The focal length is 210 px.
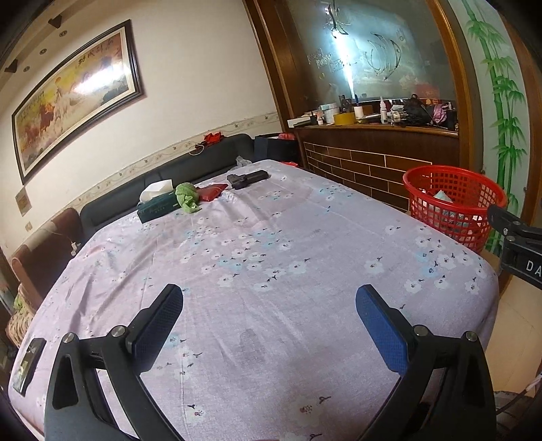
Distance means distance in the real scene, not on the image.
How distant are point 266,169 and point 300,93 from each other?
99.5cm

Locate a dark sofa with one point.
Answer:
[163, 176]

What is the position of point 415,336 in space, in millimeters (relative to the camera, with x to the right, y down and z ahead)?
(57, 43, 58)

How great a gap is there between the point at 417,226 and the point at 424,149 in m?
0.47

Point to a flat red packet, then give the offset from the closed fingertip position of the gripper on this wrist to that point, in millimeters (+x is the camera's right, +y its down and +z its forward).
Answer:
[211,192], offset (-174, -134, 468)

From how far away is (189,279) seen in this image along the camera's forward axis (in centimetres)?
28.4

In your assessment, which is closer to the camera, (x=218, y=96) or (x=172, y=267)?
(x=172, y=267)

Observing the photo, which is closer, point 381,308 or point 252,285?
point 381,308

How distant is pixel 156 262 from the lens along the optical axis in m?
0.35

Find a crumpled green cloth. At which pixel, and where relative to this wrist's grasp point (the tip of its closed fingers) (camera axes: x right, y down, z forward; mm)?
[187,197], offset (-240, -116, 437)

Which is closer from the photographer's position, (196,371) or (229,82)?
(196,371)

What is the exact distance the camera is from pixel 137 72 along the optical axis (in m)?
1.22

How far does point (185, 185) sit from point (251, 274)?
0.43 meters

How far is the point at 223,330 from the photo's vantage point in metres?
0.19

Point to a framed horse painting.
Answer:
[74, 98]

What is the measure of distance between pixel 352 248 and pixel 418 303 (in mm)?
117

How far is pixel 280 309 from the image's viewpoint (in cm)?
20.4

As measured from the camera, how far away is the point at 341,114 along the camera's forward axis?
0.80 meters

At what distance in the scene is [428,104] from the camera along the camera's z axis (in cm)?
51.2

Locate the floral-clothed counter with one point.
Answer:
(271, 237)

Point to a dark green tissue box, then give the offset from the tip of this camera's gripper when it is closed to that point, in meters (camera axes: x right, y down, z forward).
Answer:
[158,207], offset (-0.347, -0.093, 0.448)

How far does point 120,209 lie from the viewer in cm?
143.6

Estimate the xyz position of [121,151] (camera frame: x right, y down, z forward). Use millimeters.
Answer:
(-1377, -692, 1482)
